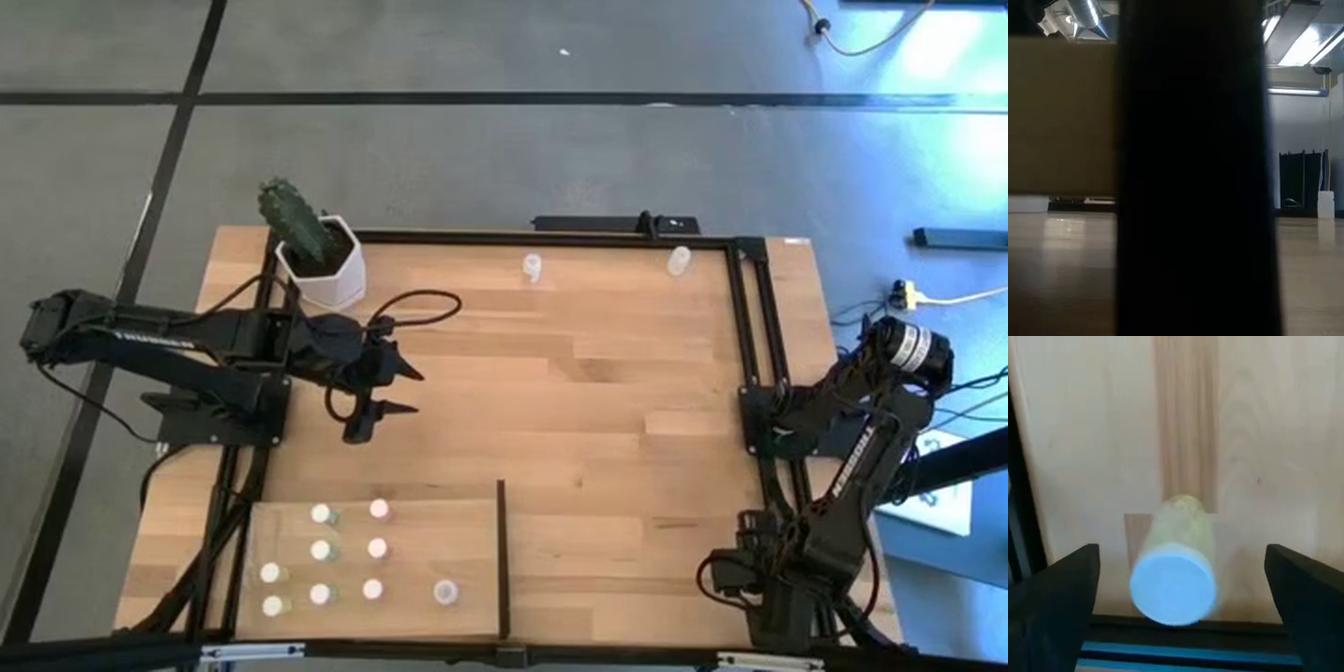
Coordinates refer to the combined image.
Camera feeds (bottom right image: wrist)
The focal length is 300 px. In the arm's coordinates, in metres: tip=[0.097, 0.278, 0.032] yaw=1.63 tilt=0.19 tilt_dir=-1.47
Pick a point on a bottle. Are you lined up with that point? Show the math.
Bottle: at (1175, 573)
Spot straight below the gripper: (1189, 553)
Gap right in the image ≈ -0.003 m
Gap up in the image ≈ 0.005 m (as if seen from straight overhead; perspective puts the point's pixel below the landing spot)
Image right, in the arm's axes = (cos(yaw), sin(yaw)) = (cos(1.63), sin(1.63)) = (-0.059, 0.998)
Image up, in the arm's axes = (-sin(yaw), cos(yaw)) = (-0.998, -0.059)
Move = gap right × image right + gap up × image up = -0.003 × (-0.059, 0.998) + 0.005 × (-0.998, -0.059) = (-0.005, -0.003) m
Target = tip + move = (0.097, 0.278) + (-0.005, -0.003) = (0.092, 0.275) m
Length of the move = √((-0.005)² + (-0.003)²) = 0.006 m
Lined up (within 0.02 m)? 0.006 < 0.02, so yes
